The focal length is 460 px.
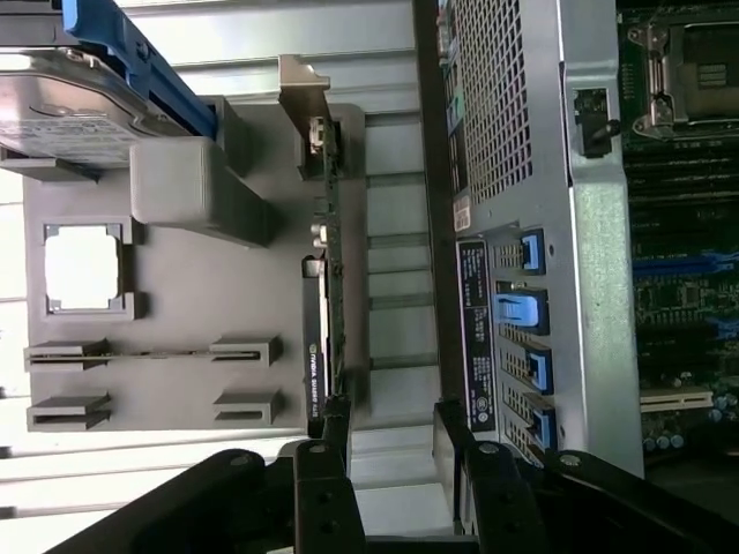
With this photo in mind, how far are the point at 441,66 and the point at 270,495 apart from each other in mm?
255

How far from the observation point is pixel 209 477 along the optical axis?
0.304 ft

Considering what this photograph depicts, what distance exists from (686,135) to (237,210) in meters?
0.271

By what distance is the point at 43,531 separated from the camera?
303 millimetres

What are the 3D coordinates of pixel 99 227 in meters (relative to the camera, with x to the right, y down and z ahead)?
(-0.164, -0.033, 0.276)

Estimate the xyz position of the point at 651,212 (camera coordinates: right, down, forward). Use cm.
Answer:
(17.6, -4.3, 27.9)

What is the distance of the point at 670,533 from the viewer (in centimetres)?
7.9

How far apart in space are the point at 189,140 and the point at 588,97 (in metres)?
0.125

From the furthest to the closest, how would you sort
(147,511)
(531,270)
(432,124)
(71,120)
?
(432,124) → (71,120) → (531,270) → (147,511)

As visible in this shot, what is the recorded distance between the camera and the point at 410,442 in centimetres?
30.2

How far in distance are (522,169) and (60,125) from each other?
0.640 feet

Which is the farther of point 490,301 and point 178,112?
point 490,301

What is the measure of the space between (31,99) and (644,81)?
0.318 metres

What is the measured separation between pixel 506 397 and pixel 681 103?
0.209m

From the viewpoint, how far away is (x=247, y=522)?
97 mm

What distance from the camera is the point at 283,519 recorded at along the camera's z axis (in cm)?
10.1

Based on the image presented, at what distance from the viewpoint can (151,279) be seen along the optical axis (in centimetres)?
29.0

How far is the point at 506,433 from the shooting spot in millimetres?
272

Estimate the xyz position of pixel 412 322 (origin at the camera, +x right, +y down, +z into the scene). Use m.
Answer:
(0.029, 0.026, 0.300)

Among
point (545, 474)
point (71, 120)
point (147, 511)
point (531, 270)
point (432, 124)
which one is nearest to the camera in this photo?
point (147, 511)

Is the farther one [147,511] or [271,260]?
[271,260]

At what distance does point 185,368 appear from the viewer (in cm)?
29.1

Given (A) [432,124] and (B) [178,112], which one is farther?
(A) [432,124]
